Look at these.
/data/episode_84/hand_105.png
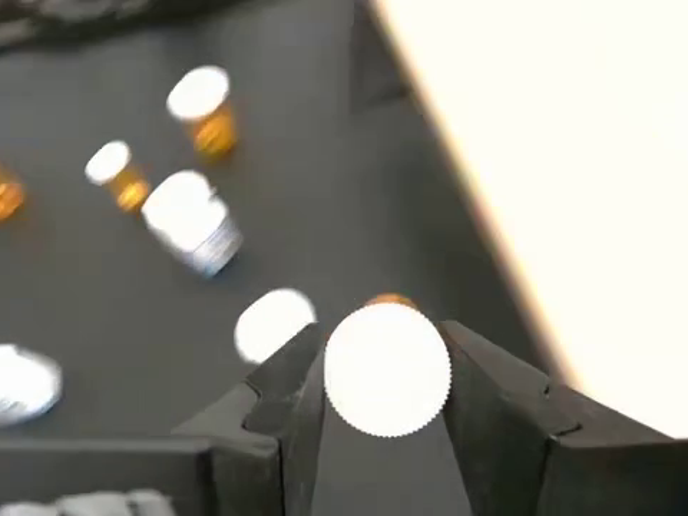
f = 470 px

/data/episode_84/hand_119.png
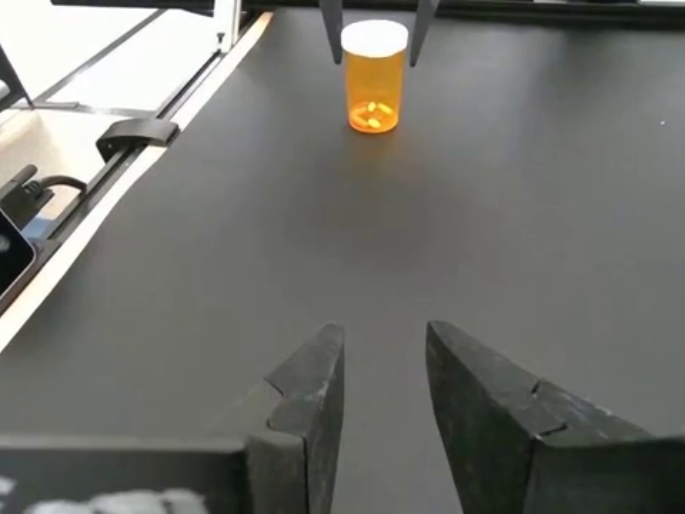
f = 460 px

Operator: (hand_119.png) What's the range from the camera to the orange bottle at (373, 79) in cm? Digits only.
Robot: 31.7
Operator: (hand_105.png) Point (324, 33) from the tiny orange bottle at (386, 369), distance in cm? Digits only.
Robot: 51.6
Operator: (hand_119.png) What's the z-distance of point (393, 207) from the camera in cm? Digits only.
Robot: 28.9
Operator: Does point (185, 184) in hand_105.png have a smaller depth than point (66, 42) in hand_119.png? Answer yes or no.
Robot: Yes.
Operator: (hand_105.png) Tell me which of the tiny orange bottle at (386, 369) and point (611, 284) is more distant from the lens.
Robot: point (611, 284)
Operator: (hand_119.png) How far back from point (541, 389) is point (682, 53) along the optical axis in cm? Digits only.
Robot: 34.2
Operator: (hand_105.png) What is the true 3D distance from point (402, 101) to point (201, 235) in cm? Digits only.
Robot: 25.8
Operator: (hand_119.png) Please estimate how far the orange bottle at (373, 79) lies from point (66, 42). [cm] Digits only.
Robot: 280.4
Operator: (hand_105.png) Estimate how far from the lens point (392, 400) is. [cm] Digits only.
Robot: 9.0
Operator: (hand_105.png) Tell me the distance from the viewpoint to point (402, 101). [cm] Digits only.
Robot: 48.3
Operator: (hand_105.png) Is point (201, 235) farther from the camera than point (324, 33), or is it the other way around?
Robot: point (324, 33)
